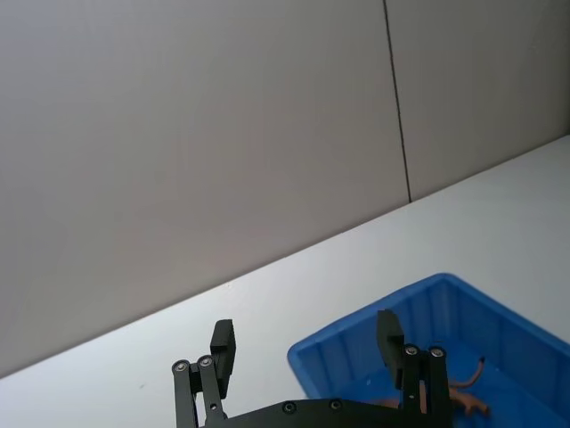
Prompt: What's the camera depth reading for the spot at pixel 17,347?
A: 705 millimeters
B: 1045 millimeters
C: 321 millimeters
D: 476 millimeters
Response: D: 476 millimeters

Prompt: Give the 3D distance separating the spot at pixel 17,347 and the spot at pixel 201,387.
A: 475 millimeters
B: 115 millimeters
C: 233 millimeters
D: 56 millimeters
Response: A: 475 millimeters

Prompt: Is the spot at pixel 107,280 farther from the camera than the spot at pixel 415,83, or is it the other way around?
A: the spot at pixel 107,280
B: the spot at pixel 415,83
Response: B: the spot at pixel 415,83

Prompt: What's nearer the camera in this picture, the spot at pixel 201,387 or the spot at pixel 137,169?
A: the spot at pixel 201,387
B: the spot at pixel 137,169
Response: A: the spot at pixel 201,387

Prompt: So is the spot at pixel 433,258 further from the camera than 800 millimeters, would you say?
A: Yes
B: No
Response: B: No

